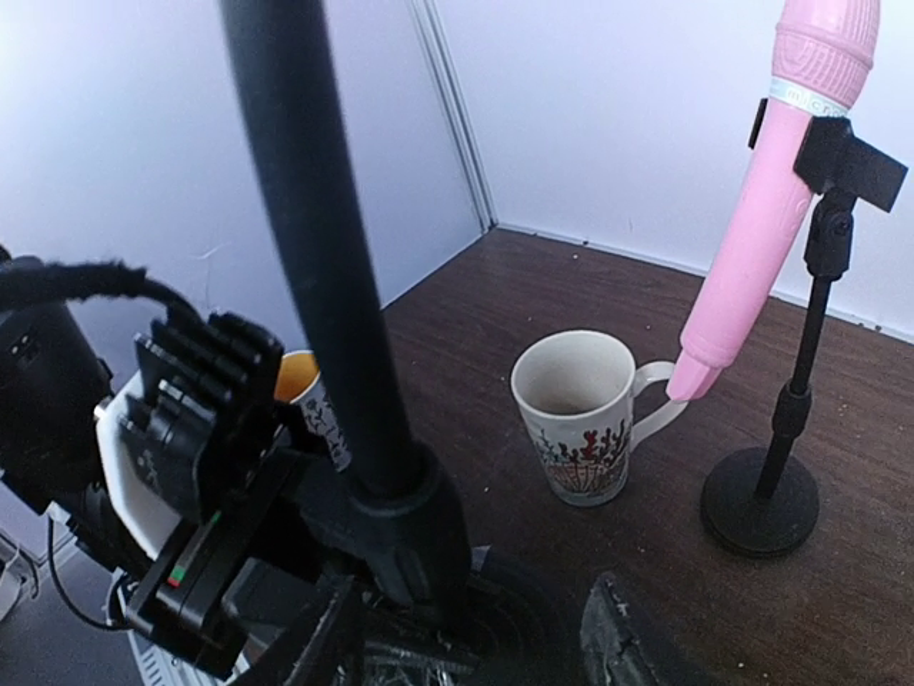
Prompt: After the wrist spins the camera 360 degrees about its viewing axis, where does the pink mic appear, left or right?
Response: right

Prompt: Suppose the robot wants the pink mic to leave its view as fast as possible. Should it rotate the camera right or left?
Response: left

